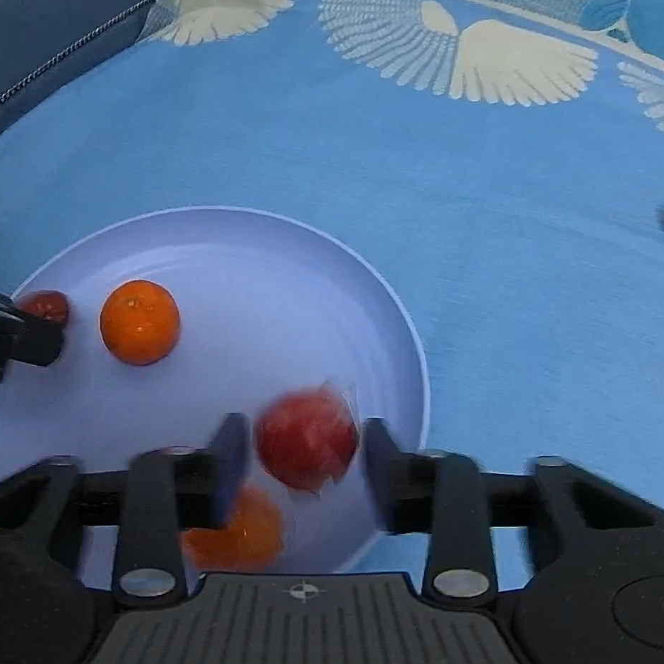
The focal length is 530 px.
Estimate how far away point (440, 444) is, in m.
0.215
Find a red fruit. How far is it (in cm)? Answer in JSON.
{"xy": [308, 431], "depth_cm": 12.7}
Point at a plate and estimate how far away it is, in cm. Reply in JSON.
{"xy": [280, 309], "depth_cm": 24.9}
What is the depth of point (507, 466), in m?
0.208
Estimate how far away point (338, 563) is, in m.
0.165
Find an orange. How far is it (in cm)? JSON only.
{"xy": [138, 316], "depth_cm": 22.5}
